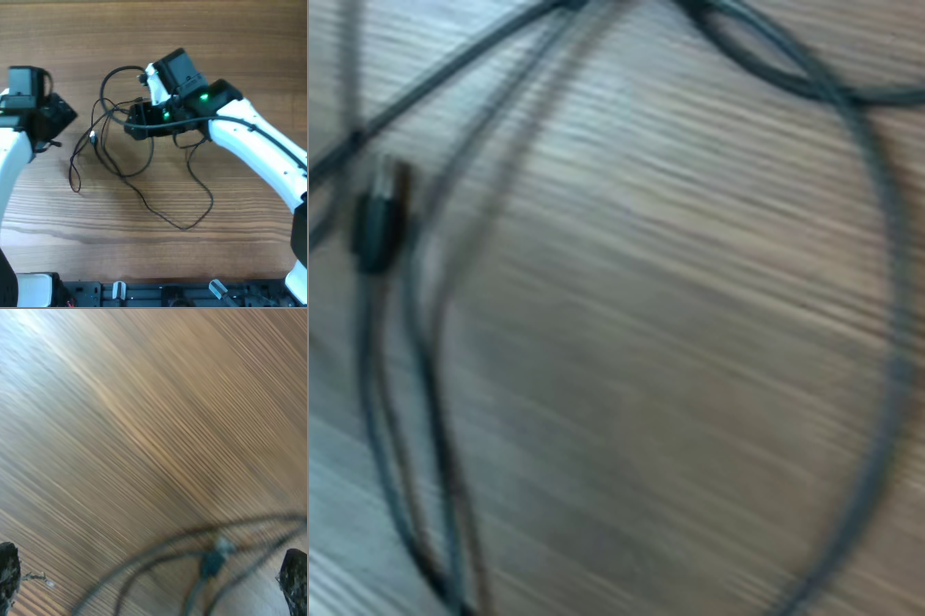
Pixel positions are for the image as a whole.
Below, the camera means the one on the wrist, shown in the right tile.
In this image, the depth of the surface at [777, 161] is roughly 215mm.
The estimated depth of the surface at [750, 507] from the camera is 217mm.
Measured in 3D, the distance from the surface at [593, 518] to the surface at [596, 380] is 36mm.
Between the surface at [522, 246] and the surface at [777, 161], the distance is 67mm.
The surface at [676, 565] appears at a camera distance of 223mm.
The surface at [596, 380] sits 230mm from the camera.
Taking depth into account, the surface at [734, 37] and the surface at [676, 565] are 126mm apart.
